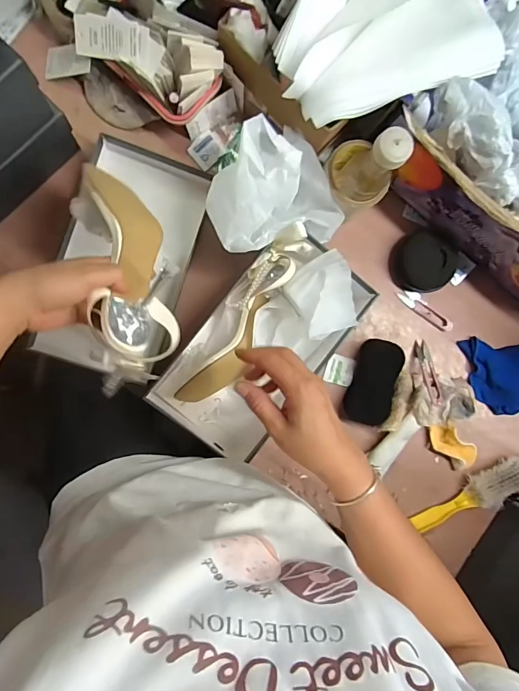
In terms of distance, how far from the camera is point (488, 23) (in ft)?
1.556

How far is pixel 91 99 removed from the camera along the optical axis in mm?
573

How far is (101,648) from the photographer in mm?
205

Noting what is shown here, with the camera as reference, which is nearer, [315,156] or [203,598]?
[203,598]

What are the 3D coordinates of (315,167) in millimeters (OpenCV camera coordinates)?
(73, -233, 546)

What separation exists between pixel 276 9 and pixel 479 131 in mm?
284

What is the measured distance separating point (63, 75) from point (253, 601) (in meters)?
0.655

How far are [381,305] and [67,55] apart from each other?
1.850 feet

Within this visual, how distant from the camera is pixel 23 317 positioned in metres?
0.360

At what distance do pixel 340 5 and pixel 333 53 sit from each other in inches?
3.15

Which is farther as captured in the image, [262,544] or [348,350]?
[348,350]

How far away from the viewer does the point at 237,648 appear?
0.230 meters

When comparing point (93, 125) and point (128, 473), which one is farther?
point (93, 125)

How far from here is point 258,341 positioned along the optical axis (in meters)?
0.549

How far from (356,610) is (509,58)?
60.1 cm

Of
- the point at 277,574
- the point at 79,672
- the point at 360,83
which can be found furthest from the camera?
the point at 360,83

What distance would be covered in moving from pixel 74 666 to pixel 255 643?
9.5 centimetres

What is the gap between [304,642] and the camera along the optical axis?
0.791 feet

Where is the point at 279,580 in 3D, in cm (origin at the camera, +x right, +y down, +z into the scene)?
(1.4, 16.0, 28.3)

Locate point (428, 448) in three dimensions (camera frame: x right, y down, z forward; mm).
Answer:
(265, 162, 656)

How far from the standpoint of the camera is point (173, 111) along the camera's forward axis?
54.9 cm

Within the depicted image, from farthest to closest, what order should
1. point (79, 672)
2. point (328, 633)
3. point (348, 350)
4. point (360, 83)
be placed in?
point (348, 350) → point (360, 83) → point (328, 633) → point (79, 672)

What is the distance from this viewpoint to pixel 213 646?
226 mm
